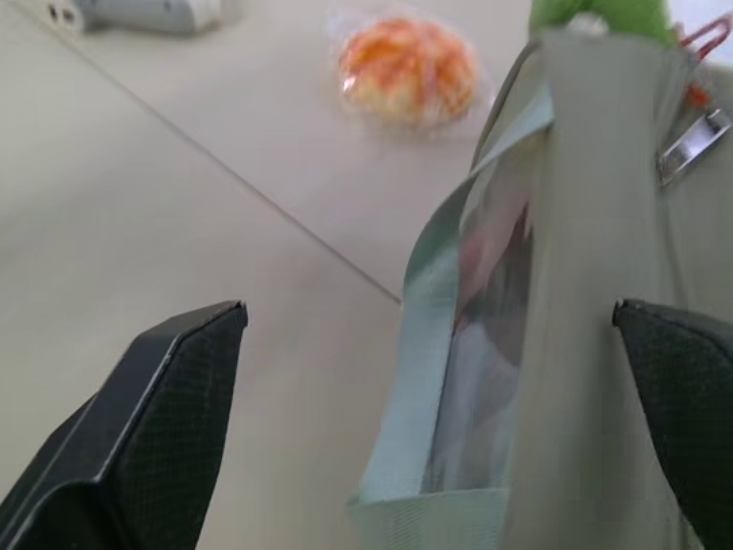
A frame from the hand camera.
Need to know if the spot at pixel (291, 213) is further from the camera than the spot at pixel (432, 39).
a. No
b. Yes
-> a
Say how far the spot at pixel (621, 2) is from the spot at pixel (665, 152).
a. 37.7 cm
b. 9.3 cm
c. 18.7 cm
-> b
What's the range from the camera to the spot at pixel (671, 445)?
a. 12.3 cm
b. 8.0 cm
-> b
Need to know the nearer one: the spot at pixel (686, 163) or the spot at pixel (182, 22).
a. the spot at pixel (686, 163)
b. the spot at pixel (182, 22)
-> a
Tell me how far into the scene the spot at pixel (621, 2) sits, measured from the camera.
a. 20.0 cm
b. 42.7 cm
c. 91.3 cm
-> a
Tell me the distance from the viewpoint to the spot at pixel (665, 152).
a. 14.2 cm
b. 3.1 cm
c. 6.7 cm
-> a
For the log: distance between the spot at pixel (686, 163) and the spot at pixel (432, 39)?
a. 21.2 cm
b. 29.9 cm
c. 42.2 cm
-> b
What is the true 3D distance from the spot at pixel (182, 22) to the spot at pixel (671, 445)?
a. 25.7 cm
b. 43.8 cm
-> b
